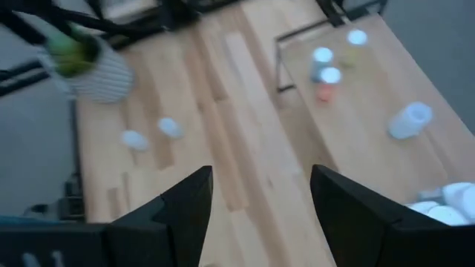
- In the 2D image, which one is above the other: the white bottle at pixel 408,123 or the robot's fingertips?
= the white bottle at pixel 408,123
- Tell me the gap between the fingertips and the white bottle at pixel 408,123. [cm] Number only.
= 29.9
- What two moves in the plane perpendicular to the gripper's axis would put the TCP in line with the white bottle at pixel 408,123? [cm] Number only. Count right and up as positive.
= 21.2, -4.1
